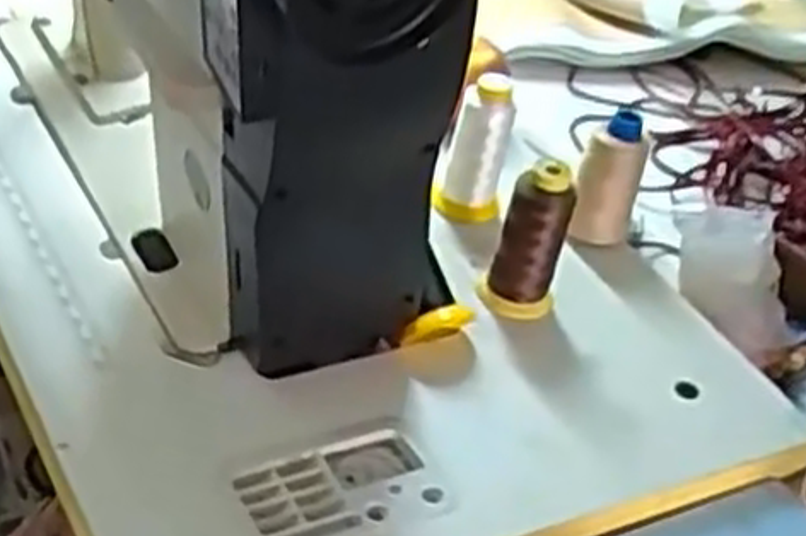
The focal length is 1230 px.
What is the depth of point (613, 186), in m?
1.00
